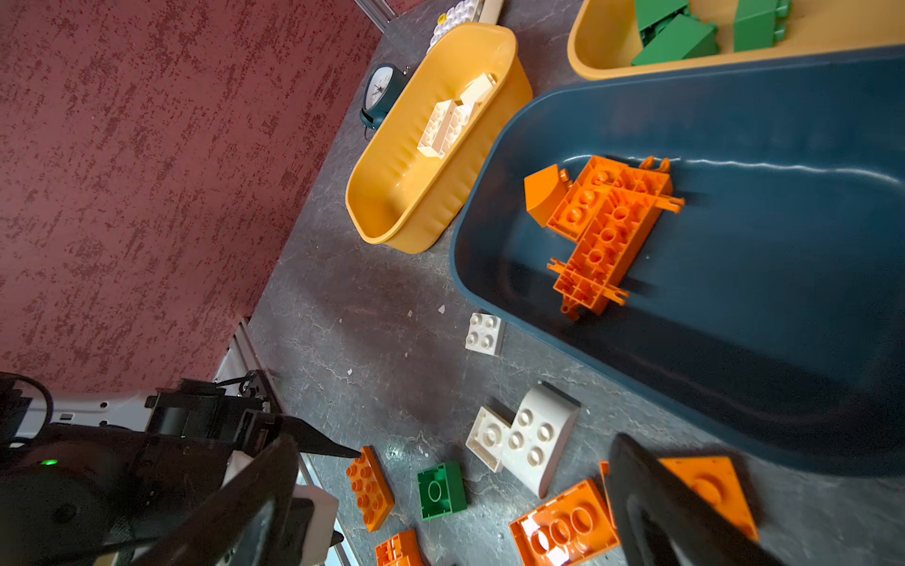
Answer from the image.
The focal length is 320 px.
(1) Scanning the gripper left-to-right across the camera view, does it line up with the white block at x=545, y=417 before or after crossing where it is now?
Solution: After
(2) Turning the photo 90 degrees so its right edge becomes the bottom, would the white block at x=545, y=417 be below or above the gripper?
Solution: Below
